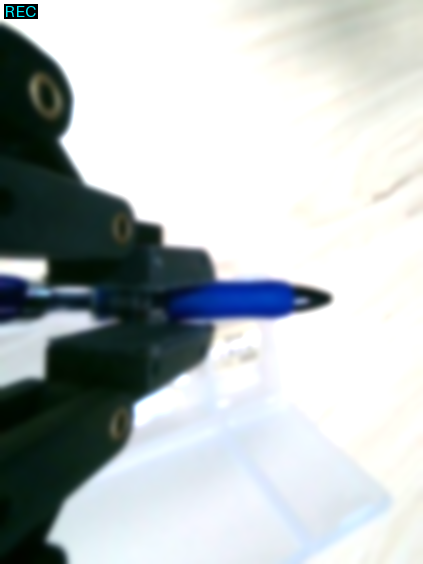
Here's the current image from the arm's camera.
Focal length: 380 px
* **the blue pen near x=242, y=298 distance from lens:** 9.3 cm
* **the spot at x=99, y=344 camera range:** 7.3 cm
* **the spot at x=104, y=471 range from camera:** 18.2 cm
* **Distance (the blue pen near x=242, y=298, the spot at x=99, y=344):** 3.6 cm
